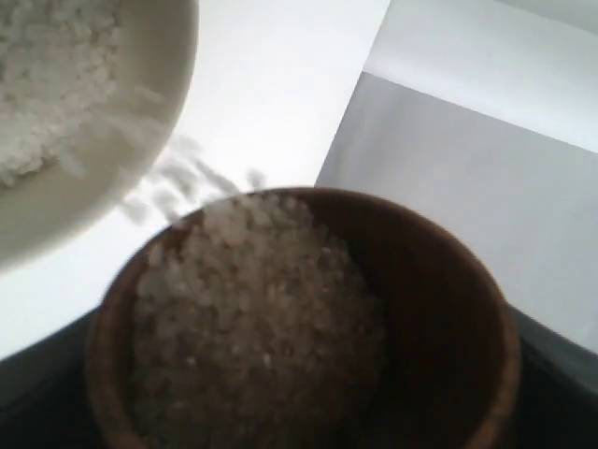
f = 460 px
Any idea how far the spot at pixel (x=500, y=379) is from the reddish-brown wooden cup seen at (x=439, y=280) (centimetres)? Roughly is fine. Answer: 3
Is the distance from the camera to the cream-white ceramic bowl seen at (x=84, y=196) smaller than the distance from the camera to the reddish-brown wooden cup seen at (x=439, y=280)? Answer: No
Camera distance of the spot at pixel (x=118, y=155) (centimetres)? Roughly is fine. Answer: 15
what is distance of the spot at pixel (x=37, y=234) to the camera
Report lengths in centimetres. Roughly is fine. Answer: 14
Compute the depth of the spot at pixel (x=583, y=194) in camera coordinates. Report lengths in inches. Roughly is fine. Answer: 13
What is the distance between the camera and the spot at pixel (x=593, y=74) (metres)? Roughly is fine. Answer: 0.29
